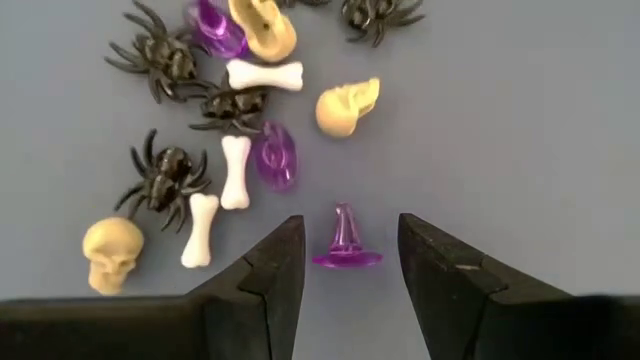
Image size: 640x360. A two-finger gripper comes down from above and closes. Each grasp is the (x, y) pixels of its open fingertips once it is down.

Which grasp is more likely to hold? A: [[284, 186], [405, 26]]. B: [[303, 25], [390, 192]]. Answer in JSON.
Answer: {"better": "A", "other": "blocked"}

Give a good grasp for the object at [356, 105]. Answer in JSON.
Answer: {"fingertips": [[334, 57], [361, 166]]}

